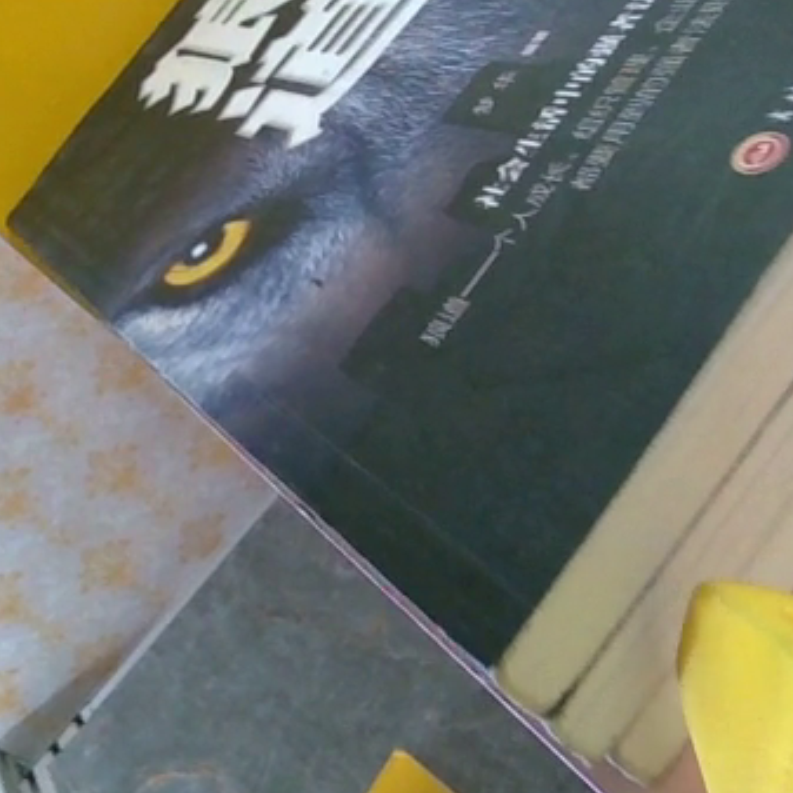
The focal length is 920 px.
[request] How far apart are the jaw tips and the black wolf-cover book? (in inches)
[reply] about 2.9 inches
